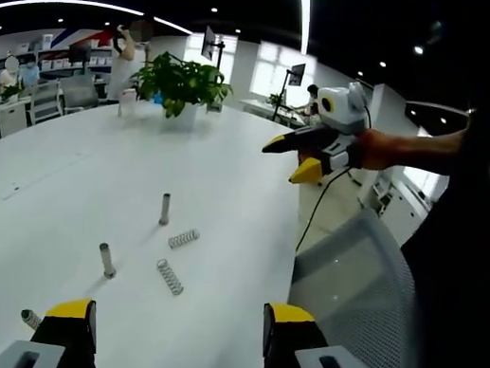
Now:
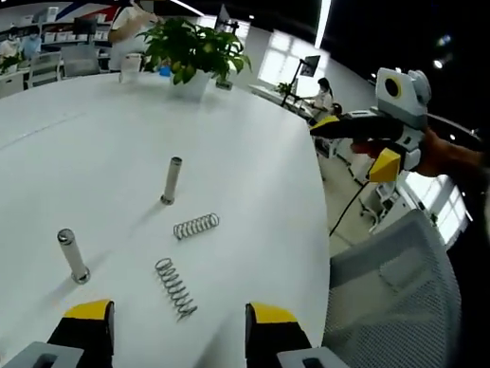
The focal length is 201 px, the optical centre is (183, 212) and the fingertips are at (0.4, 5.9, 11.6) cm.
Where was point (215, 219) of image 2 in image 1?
[197, 233]
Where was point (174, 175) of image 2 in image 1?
[166, 206]
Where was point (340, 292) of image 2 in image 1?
[301, 287]
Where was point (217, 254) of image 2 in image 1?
[199, 257]
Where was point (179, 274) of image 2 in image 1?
[173, 270]
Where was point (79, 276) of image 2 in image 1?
[109, 273]
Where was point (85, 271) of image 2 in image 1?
[113, 270]
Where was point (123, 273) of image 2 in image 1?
[136, 271]
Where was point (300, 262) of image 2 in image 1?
[264, 262]
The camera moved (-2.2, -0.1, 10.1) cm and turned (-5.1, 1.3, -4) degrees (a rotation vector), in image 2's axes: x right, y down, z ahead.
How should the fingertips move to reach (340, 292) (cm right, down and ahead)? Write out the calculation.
In image 1: (301, 287)
Lens distortion: too large to triangulate
Depth ≈ 20.2 cm
Right of the camera ≈ 22.2 cm
Down from the camera ≈ 11.3 cm
Offset = (right, down, depth) - fingertips = (22.2, 11.3, 20.2) - (0.4, 5.9, 11.6) = (21.8, 5.4, 8.6) cm
Would the fingertips close on that exact spot? no
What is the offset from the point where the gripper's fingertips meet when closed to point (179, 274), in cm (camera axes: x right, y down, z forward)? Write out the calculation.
In image 1: (173, 270)
Lens distortion: small
With the camera's turn undone = (173, 270) rotated by (5.1, -1.3, 4) degrees = (165, 250)
Parallax in y = 250 - 274 = -24 px
Pixels from centre = 250 - 212 = 38 px
Depth = (focal length × move down - pixels from centre × move ahead) / parallax = (201 × (-0.1) - 38 × 10.1) / (-24) = (-20.1 - 383.8) / (-24) = -403.9 / (-24) = 16.8 cm
Right of the camera = (x - centre x) × depth / focal length = (179 - 183) × 16.8 / 201 = -0.3 cm
Down from the camera = (y - centre y) × depth / focal length = (274 - 212) × 16.8 / 201 = 5.2 cm
Offset = (right, down, depth) - fingertips = (-0.3, 5.2, 16.8) - (0.4, 5.9, 11.6) = (-0.7, -0.7, 5.2) cm
Would the fingertips close on that exact spot? no
